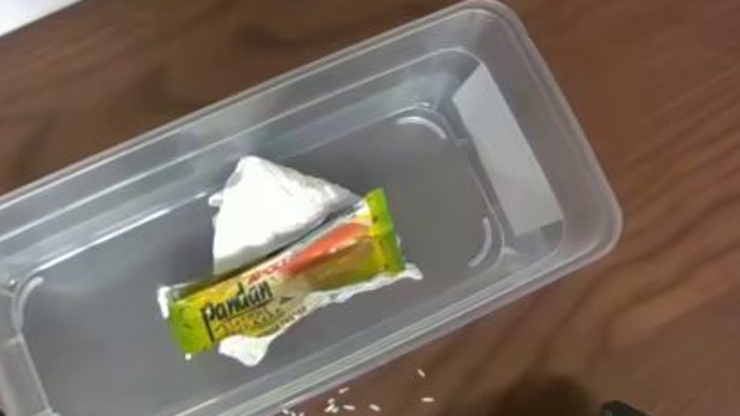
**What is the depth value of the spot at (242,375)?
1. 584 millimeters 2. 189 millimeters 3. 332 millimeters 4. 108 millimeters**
3.

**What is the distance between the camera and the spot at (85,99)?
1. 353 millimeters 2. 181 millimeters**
1.

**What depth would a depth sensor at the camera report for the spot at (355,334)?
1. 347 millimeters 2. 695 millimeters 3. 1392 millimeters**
1.

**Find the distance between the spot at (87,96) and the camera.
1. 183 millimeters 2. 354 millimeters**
2.

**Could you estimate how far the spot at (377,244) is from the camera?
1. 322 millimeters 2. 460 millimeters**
1.

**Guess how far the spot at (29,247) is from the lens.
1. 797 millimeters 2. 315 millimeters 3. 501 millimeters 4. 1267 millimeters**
2.

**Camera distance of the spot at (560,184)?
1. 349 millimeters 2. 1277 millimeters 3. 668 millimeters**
1.

